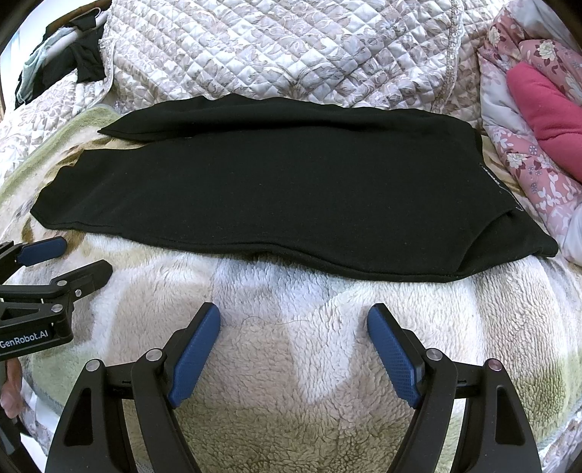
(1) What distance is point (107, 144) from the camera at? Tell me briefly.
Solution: From where the picture was taken, point (107, 144) is about 268 mm away.
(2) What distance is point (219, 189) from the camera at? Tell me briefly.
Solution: From where the picture was taken, point (219, 189) is about 168 mm away.
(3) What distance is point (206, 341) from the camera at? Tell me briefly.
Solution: From where the picture was taken, point (206, 341) is about 88 mm away.
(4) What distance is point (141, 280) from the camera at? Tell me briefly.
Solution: From where the picture was taken, point (141, 280) is about 122 mm away.
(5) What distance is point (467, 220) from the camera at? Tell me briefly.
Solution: From where the picture was taken, point (467, 220) is about 135 mm away.
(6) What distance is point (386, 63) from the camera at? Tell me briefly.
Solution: From where the picture was taken, point (386, 63) is about 314 mm away.
